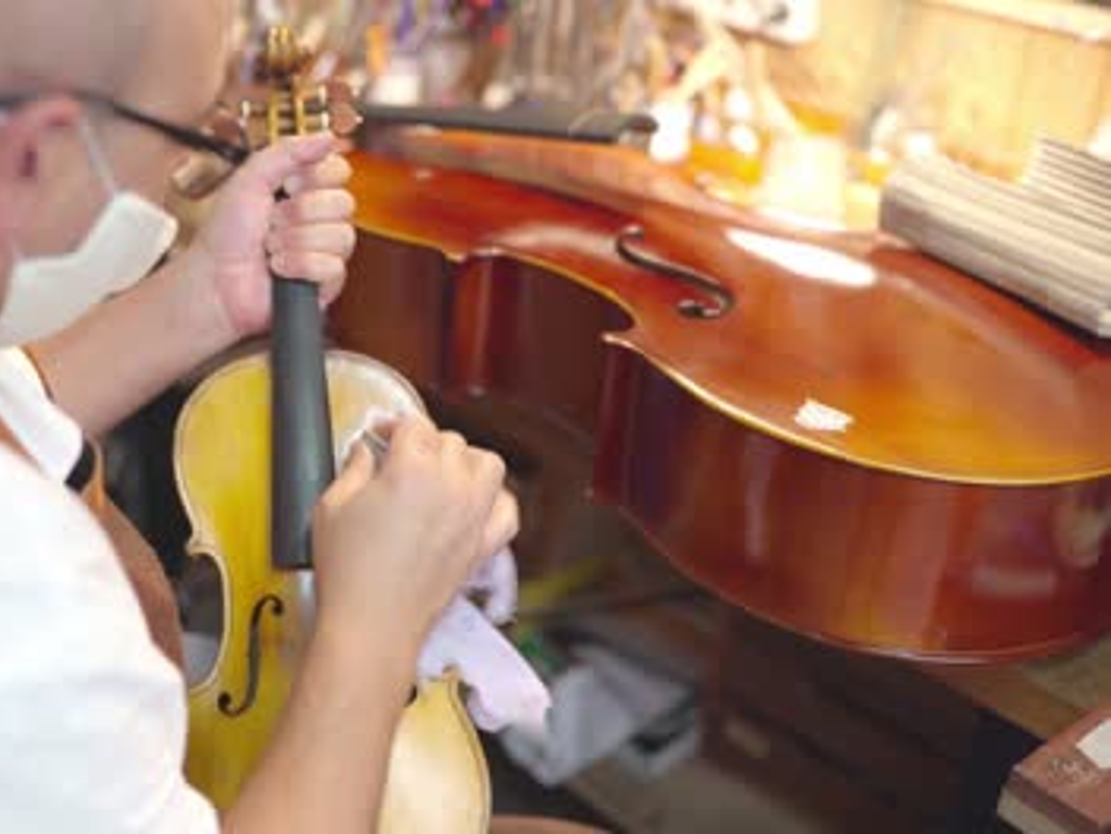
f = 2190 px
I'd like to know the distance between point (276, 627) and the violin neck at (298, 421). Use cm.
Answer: 12.2 cm
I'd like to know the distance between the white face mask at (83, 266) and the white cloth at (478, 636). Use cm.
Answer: 32.5 cm
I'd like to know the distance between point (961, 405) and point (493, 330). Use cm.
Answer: 38.3 cm
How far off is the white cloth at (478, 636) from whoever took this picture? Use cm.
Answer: 119.2 cm
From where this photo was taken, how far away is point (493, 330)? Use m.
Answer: 1.584 m
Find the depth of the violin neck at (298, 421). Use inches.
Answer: 47.5 in
